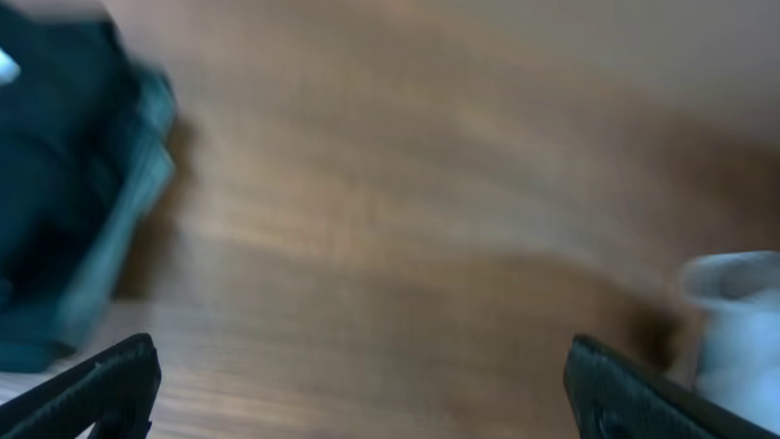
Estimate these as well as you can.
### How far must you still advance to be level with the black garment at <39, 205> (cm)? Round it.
Roughly 16 cm

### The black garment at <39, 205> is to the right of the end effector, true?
No

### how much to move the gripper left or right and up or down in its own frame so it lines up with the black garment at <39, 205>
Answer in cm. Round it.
Left 20 cm / down 4 cm

